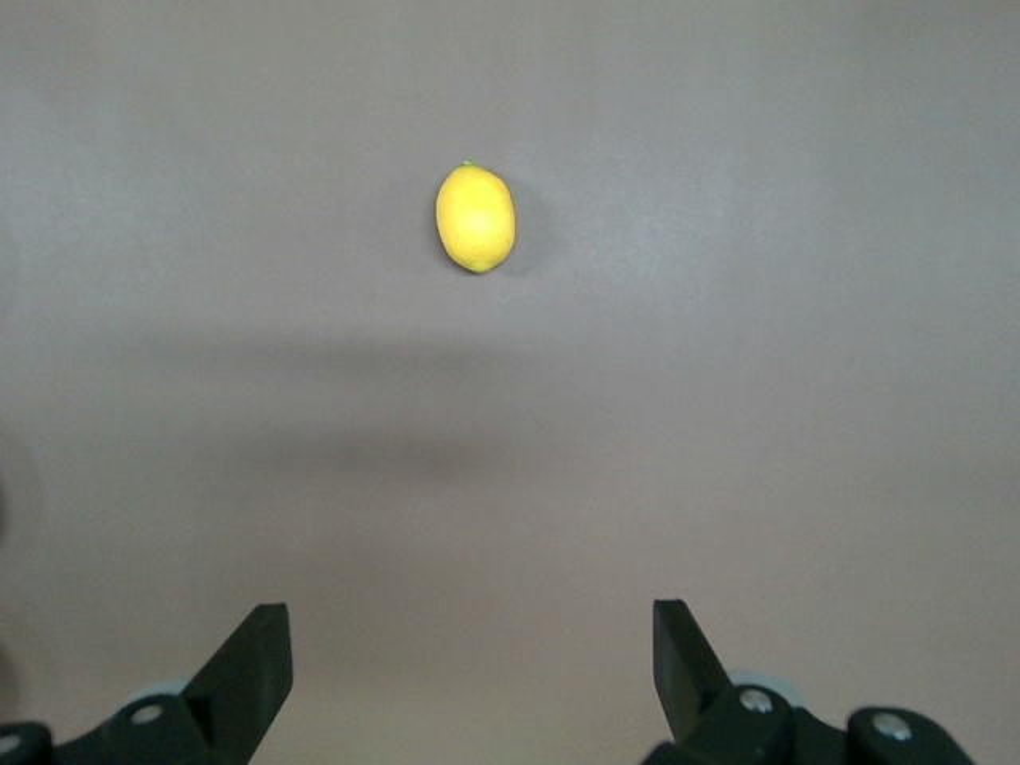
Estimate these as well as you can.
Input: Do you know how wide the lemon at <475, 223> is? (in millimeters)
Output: 62
